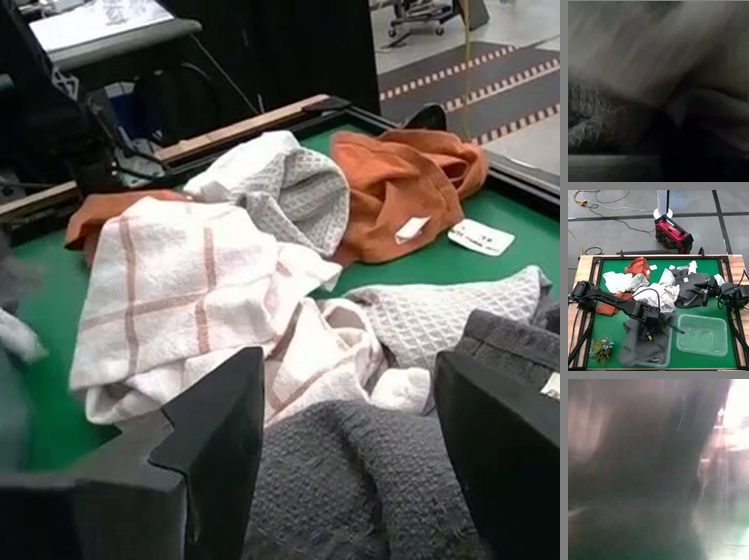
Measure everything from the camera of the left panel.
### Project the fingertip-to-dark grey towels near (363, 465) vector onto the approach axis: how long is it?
0.021m

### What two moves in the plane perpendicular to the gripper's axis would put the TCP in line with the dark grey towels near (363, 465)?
Right: 0.006m; down: 0.044m

